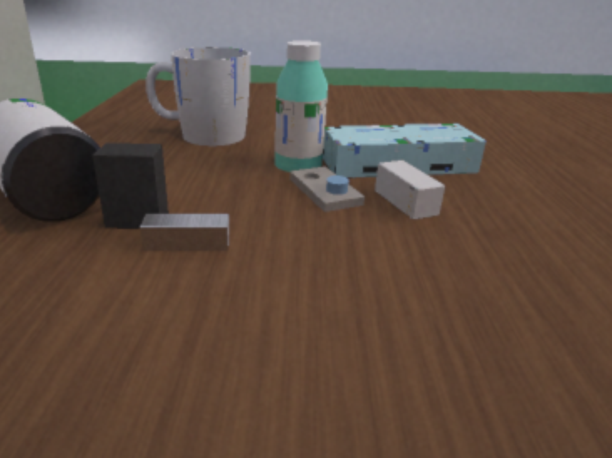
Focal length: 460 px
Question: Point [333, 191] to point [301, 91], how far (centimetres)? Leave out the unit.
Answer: 9.8

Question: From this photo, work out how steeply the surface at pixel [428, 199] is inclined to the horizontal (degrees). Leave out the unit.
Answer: 90

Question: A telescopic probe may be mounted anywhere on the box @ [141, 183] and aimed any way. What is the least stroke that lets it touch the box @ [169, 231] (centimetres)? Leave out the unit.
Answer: 1.0

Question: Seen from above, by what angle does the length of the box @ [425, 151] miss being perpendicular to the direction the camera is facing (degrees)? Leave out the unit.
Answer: 11

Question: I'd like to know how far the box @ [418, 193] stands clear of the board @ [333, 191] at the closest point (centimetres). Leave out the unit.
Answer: 2.4

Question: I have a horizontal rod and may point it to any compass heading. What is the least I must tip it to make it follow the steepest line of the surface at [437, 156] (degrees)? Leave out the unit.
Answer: 90

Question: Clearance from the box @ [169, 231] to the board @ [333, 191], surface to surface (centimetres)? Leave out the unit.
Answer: 8.5

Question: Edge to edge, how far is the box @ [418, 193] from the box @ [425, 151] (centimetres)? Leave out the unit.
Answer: 2.5

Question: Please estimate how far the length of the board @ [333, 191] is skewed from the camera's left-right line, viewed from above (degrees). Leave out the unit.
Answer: 65

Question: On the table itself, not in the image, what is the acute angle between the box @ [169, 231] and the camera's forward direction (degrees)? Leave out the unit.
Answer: 82

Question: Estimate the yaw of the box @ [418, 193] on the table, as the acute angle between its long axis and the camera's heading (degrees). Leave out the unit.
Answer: 25

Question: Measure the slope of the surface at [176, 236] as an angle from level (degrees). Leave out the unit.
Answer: 89

